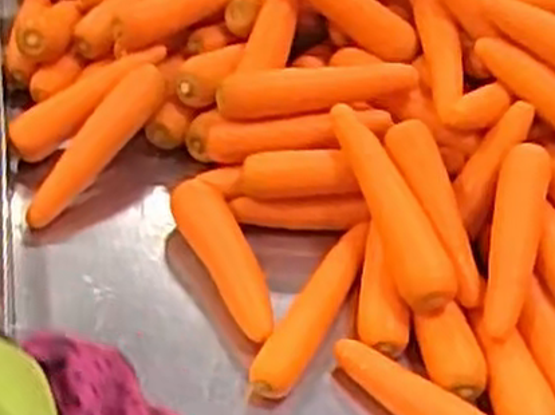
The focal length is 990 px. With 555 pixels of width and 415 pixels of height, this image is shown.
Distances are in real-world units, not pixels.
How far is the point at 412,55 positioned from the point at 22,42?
0.364 metres

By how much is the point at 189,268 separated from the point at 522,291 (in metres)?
0.267

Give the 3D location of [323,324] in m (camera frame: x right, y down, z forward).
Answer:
(0.036, 0.093, 0.783)

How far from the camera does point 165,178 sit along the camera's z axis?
35.34 inches

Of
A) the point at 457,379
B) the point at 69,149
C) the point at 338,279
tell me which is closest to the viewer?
the point at 457,379

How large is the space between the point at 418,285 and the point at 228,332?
0.153 m

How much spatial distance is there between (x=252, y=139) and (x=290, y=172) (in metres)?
0.048

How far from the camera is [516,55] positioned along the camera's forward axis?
2.865ft

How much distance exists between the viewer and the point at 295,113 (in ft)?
2.804

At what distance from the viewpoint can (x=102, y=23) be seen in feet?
3.071

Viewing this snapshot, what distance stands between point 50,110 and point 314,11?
276mm

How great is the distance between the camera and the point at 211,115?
889mm

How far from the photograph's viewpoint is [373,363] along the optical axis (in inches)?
29.41

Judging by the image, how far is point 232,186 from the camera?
854 millimetres

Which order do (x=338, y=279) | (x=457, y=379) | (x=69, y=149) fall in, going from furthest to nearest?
1. (x=69, y=149)
2. (x=338, y=279)
3. (x=457, y=379)

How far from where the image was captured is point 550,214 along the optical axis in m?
0.797

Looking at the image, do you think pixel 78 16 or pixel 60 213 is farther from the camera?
pixel 78 16

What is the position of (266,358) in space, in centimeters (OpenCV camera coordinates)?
(-0.9, 11.8, 76.8)

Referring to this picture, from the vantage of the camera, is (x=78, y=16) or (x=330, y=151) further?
(x=78, y=16)

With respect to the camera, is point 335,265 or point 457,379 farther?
point 335,265

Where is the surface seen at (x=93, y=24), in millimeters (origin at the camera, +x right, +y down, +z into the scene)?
(-176, -174, 945)

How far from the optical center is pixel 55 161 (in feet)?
2.928

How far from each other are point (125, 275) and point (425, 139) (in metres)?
0.272
